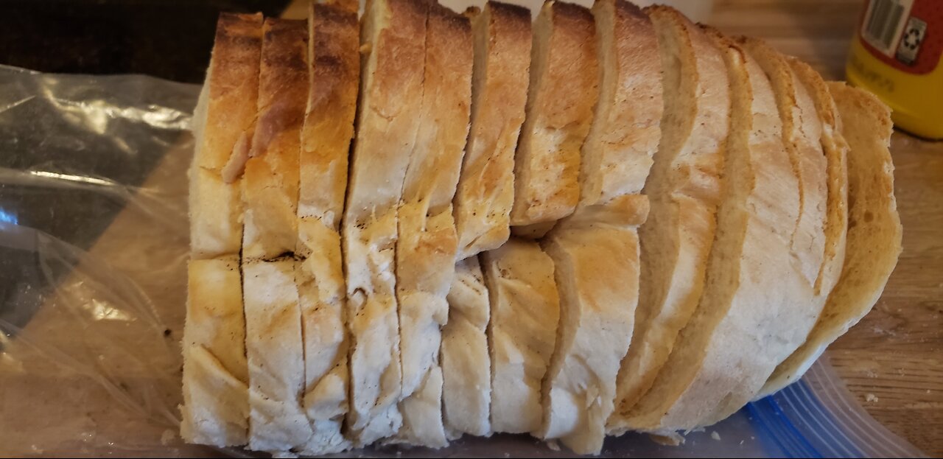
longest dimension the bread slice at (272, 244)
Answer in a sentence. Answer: I make the bread slice at (272, 244) about 120 millimeters.
